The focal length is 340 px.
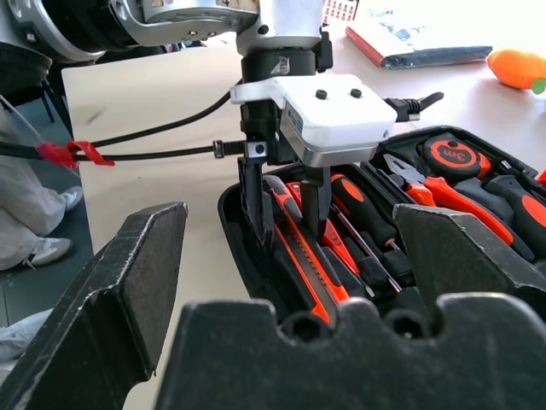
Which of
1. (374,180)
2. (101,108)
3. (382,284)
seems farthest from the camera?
(101,108)

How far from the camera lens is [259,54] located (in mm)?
201

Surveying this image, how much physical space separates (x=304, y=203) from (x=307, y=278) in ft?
0.194

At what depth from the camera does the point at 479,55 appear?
0.508 meters

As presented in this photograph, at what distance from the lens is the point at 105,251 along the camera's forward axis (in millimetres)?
66

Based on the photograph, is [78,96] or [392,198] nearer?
[392,198]

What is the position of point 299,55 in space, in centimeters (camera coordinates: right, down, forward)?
(1.7, -8.9, 20.2)

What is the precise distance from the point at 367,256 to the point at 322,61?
14.0 centimetres

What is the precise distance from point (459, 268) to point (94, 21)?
0.233 m

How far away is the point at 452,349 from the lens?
0.151 feet

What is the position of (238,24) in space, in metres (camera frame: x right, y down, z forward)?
(-0.018, -0.104, 0.194)

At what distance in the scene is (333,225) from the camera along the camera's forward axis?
0.902ft

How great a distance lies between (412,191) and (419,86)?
239 millimetres

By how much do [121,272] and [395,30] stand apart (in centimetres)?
60.2

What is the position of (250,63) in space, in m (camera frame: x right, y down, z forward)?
(-0.012, -0.087, 0.207)

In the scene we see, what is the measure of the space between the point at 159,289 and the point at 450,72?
547mm

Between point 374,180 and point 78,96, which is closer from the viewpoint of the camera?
point 374,180

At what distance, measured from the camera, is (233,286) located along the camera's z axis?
0.839 ft

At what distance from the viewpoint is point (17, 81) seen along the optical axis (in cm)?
23.4

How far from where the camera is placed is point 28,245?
109.7 centimetres

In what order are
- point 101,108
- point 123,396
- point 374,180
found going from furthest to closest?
point 101,108 → point 374,180 → point 123,396

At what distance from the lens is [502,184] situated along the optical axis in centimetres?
29.2

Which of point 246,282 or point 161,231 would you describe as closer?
point 161,231
